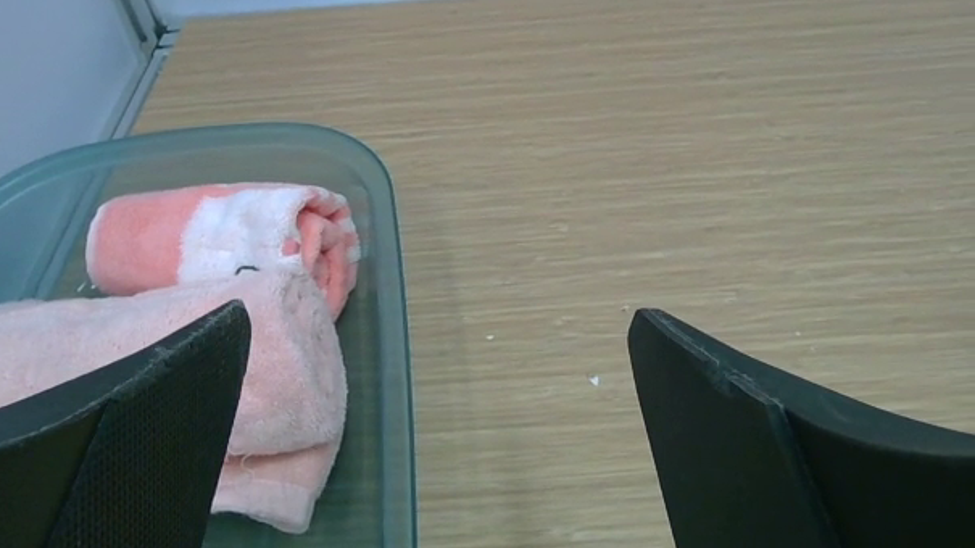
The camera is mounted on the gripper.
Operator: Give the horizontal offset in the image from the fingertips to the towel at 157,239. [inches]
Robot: For the towel at 157,239: 6.4 inches to the left.
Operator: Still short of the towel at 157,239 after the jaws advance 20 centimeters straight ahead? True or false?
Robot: false
